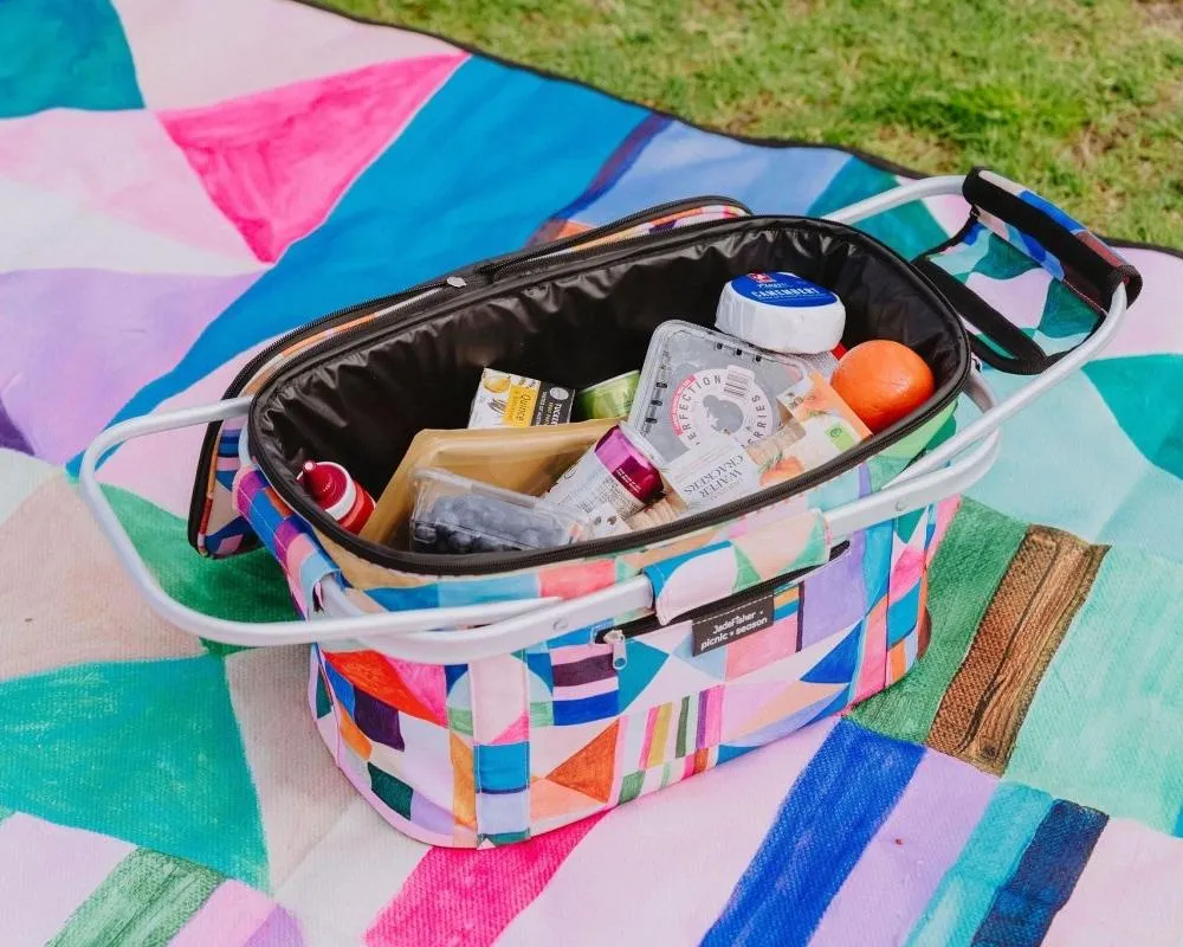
### How about the pink drink can at column 609, row 476, does it exceed 0.02 m across? True or false?
True

### I'd like to know the width of the orange fruit at column 883, row 382. Answer in a sentence.
The orange fruit at column 883, row 382 has a width of 0.07 m.

